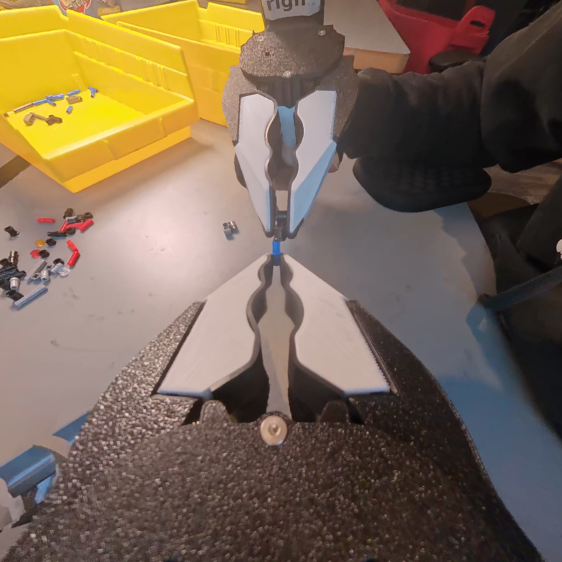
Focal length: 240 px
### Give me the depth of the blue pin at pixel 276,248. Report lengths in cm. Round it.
approximately 14 cm

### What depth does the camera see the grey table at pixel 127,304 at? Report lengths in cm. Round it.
approximately 21 cm

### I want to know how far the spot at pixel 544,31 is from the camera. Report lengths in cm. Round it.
approximately 22 cm

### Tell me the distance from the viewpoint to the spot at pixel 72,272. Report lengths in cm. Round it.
approximately 23 cm

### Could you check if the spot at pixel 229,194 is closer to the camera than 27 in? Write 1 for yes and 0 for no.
1

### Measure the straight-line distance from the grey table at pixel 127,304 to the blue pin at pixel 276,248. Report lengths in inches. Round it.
approximately 6 in

